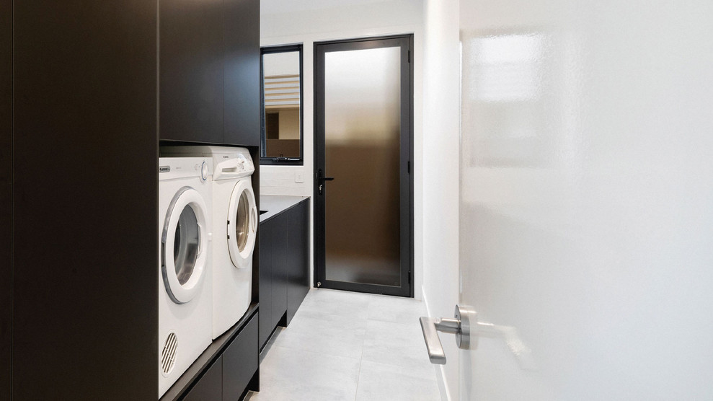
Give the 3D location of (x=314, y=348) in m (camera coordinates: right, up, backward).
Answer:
(-0.28, -0.99, -2.15)

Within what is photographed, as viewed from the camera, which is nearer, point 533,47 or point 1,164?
point 533,47

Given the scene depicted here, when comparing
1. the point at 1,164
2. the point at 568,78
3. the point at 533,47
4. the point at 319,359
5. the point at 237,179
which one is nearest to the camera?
the point at 568,78

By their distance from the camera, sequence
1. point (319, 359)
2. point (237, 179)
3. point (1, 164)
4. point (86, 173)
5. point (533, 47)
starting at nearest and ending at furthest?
point (533, 47) → point (1, 164) → point (86, 173) → point (237, 179) → point (319, 359)

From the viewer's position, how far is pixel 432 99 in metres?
2.18

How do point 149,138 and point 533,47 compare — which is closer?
point 533,47

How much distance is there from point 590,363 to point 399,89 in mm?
3033

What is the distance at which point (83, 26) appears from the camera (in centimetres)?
75

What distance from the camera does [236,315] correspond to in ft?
4.98

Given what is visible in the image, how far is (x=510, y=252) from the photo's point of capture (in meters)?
0.38

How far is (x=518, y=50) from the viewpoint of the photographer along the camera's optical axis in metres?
0.35

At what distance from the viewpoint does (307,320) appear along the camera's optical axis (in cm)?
254

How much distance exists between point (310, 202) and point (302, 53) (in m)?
1.51

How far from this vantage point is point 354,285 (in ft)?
10.4

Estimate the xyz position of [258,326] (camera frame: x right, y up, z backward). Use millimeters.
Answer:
(-542, -696, -1773)

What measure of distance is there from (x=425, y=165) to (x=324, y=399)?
1.89m

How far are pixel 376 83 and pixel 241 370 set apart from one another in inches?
101

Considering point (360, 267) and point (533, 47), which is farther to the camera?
point (360, 267)

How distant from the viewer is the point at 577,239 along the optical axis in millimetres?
236

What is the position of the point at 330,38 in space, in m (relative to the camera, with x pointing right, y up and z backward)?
(-0.25, 1.56, -3.09)

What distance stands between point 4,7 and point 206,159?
2.40ft

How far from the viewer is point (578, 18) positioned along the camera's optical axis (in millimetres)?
238

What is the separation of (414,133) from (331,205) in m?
1.07
